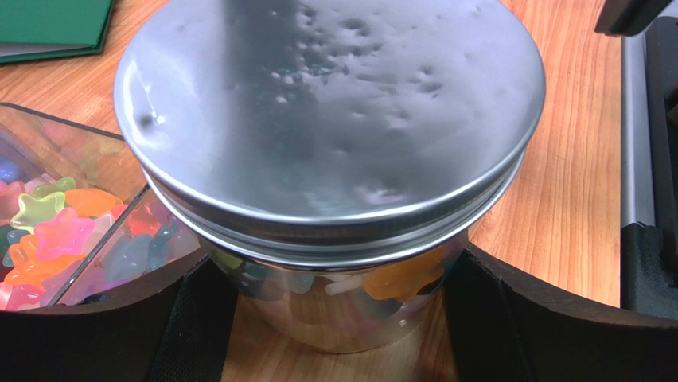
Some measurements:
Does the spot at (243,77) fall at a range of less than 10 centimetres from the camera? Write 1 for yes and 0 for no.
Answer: 1
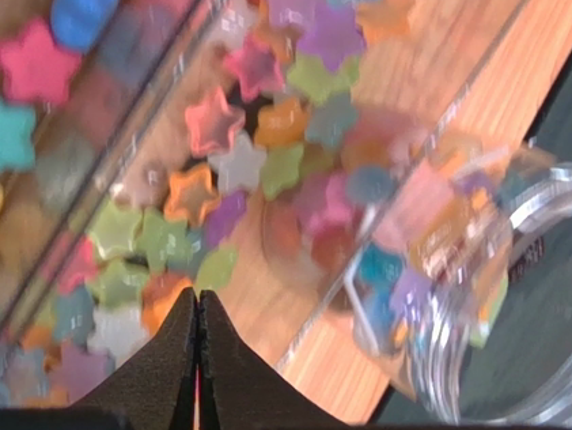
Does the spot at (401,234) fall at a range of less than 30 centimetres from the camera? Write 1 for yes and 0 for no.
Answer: 1
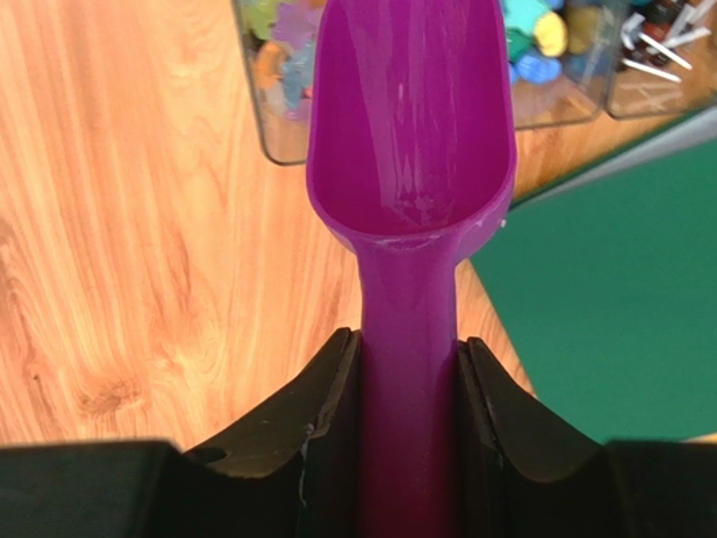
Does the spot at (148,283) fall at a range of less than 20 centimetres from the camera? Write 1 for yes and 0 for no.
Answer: 0
